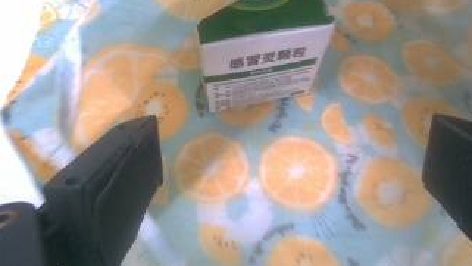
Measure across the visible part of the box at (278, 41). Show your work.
True size ≈ 8.4 cm
Endpoints: (203, 85), (327, 13)
Size in the image = √((327 - 203)² + (85 - 13)²) = 143 px
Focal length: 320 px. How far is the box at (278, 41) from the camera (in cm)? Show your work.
Distance = focal length × true size / size in the image = 320 × 8.4 / 143 = 18.8 cm
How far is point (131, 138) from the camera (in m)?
0.08
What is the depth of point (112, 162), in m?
0.07
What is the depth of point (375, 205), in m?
0.20
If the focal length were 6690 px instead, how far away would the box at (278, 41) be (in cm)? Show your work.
Distance = focal length × true size / size in the image = 6690 × 8.4 / 143 = 393.0 cm
